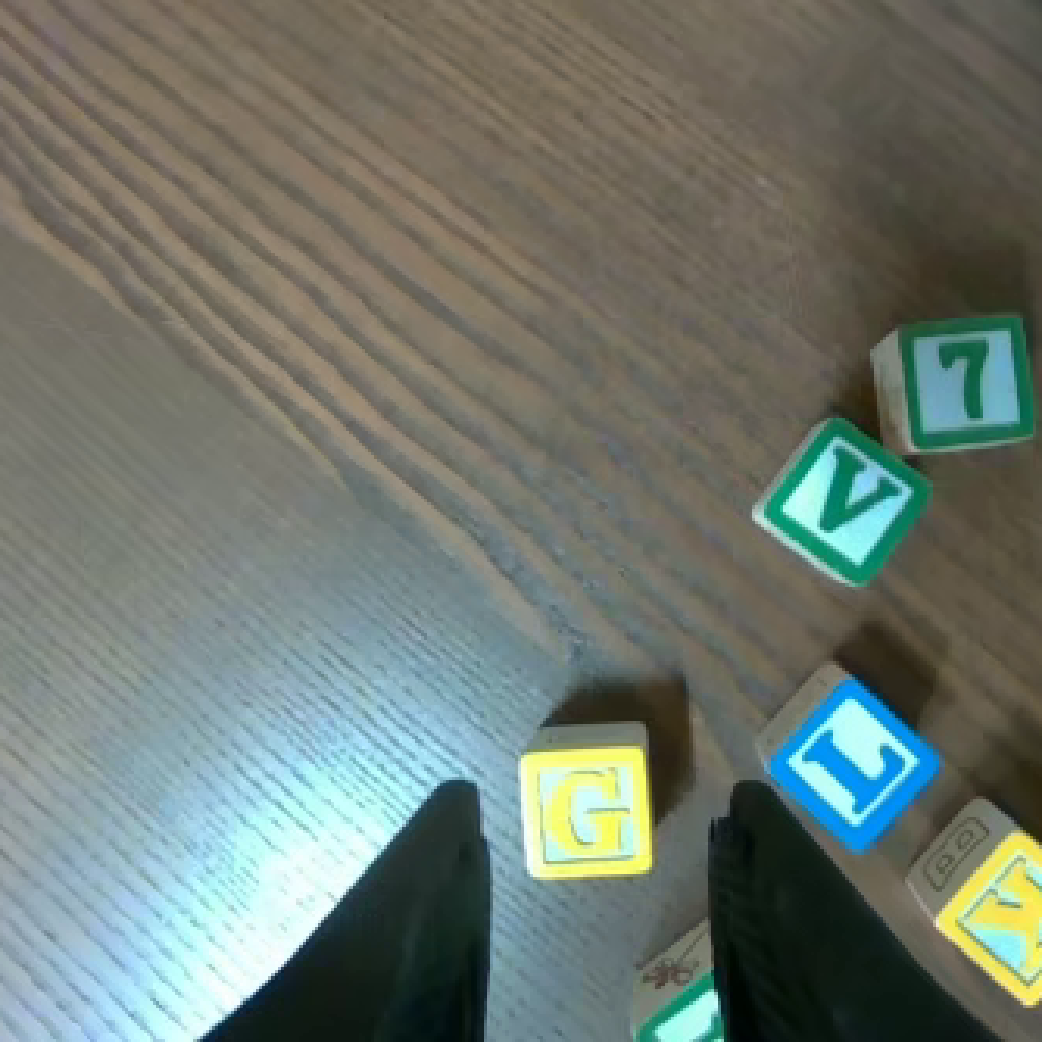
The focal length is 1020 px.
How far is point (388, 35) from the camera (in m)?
0.28
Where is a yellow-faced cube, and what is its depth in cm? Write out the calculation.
Location: (588, 797)
Opposite edges: (522, 805), (646, 797)
Apparent span = sqrt((646 - 522)^2 + (805 - 797)^2) = 124 px
Actual span ≈ 3.0 cm
Depth = focal length * actual span / apparent span = 1020 * 3.0 / 124 = 24.7 cm
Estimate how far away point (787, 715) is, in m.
0.26
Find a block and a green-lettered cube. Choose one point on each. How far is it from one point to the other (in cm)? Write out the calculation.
Block: pixel (843, 500), depth ≈ 23.9 cm
Green-lettered cube: pixel (953, 372), depth ≈ 23.9 cm
Difference in the image plane ≈ 4.0 cm
Depth difference = 23.9 - 23.9 = 0.0 cm
Straight-line distance = sqrt(difference in the image plane^2 + depth difference^2) = sqrt(4.0^2 + 0.0^2) = 4.0 cm
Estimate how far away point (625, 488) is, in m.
0.27
